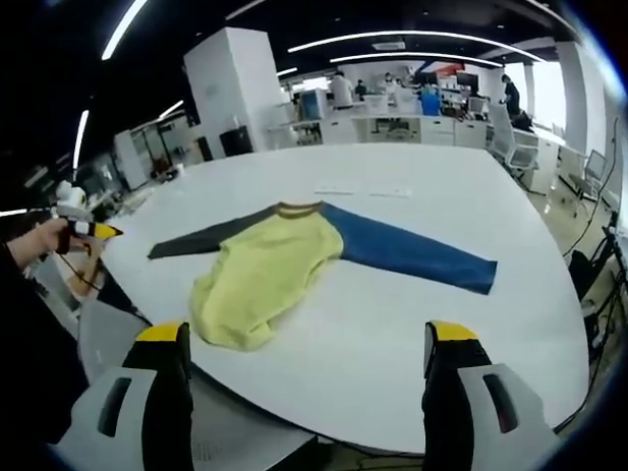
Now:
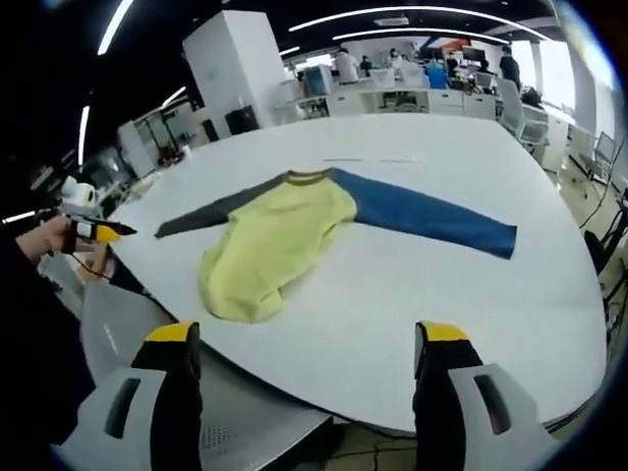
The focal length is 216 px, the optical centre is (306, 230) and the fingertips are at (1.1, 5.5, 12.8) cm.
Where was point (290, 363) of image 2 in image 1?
[278, 389]
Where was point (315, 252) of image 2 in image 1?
[302, 288]
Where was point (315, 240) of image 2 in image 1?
[302, 276]
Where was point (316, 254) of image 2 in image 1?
[303, 290]
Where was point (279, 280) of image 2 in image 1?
[268, 312]
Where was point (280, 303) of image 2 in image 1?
[269, 334]
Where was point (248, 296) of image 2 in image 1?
[239, 327]
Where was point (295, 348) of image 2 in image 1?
[283, 376]
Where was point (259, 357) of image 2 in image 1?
[250, 382]
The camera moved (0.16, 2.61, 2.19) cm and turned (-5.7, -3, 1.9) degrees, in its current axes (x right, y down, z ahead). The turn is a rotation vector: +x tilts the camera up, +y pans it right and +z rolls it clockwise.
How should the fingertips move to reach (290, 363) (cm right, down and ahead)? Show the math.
In image 1: (278, 389)
Lens distortion: too large to triangulate
Depth by eye: about 22.5 cm
Right of the camera: about -1.9 cm
Down from the camera: about 16.1 cm
From the fingertips = (right, down, depth) - fingertips = (-1.9, 16.1, 22.5) - (1.1, 5.5, 12.8) = (-3.0, 10.6, 9.7) cm
Is that point where the fingertips would close? no
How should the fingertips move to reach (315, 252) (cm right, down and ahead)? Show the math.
In image 1: (302, 288)
Lens distortion: too large to triangulate
Depth by eye: about 34.7 cm
Right of the camera = (x - centre x) * depth / focal length = (315 - 306) * 34.7 / 216 = 1.4 cm
Down from the camera = (y - centre y) * depth / focal length = (252 - 230) * 34.7 / 216 = 3.5 cm
From the fingertips = (right, down, depth) - fingertips = (1.4, 3.5, 34.7) - (1.1, 5.5, 12.8) = (0.3, -2.0, 21.9) cm
Is that point where the fingertips would close? no
